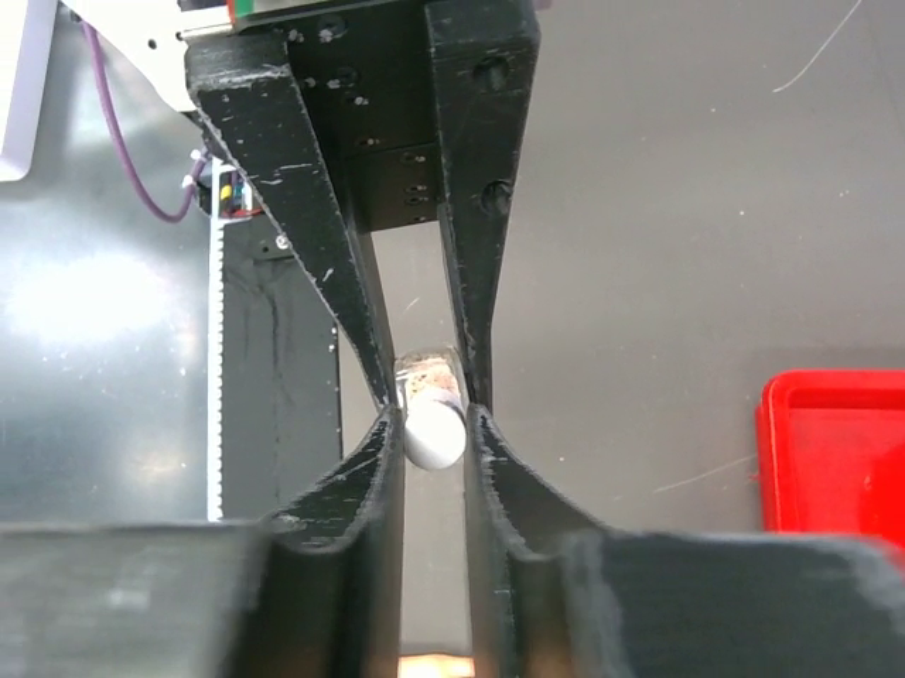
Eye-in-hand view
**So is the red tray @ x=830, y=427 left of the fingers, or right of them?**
right

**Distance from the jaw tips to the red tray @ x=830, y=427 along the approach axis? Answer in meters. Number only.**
0.149

